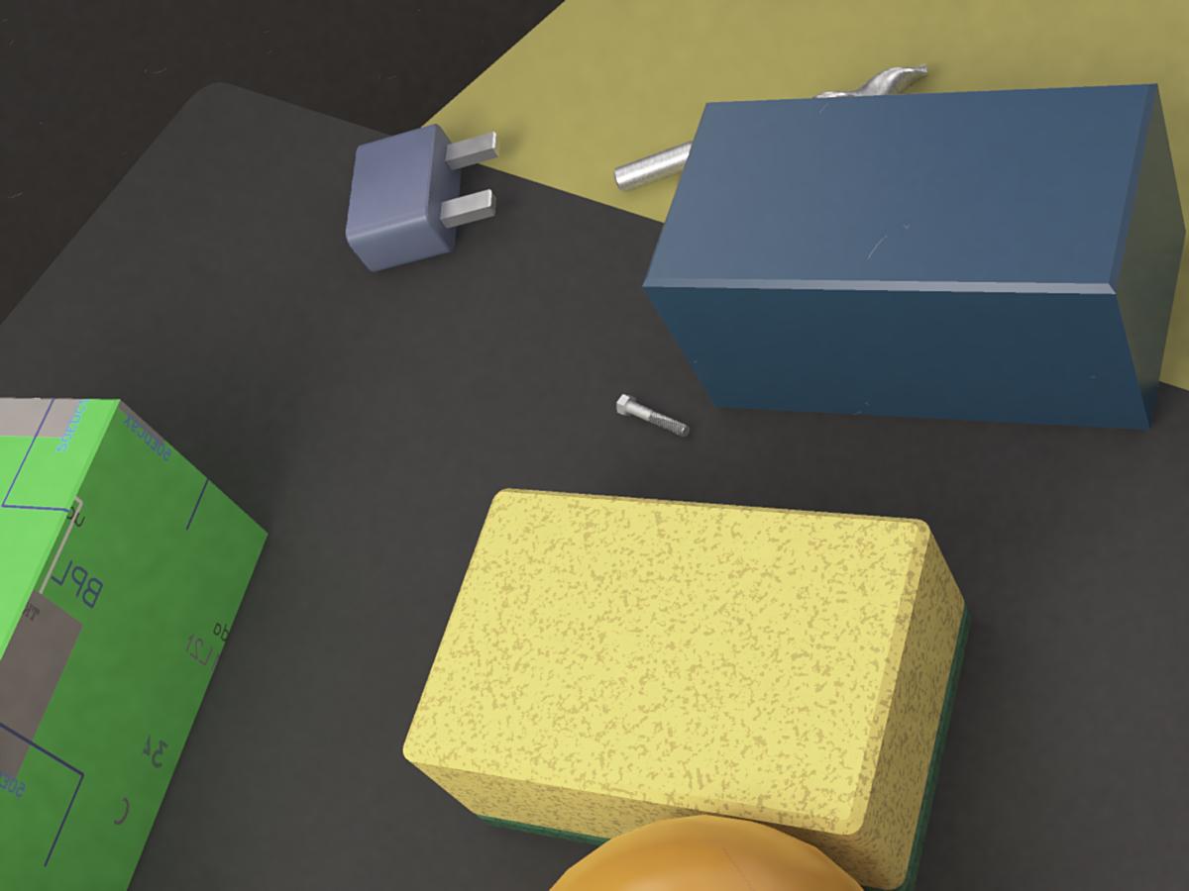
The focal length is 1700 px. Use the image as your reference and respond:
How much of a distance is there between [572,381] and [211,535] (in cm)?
9.9

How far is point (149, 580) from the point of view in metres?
0.409

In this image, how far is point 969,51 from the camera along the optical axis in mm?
444

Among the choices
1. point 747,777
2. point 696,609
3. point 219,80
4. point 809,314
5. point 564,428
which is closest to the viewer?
point 747,777

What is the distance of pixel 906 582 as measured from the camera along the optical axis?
0.322 metres

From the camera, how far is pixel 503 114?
1.652 feet

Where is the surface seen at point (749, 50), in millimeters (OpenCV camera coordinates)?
(43, -111, 477)

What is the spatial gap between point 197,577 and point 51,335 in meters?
0.145

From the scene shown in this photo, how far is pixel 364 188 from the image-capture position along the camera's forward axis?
482mm

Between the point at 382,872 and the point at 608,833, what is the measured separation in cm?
6.1

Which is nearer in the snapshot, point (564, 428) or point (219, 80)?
point (564, 428)

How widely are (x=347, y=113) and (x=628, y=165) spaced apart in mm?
344

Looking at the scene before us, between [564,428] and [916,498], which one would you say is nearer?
[916,498]

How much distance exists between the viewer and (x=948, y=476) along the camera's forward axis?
378mm

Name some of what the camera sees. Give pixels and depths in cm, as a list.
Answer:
- sponge (699,674): 32.9 cm
- bolt (650,415): 41.6 cm

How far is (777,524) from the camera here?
0.340 meters

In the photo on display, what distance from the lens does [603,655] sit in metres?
0.340

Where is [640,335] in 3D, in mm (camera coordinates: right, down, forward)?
(12, -28, 436)
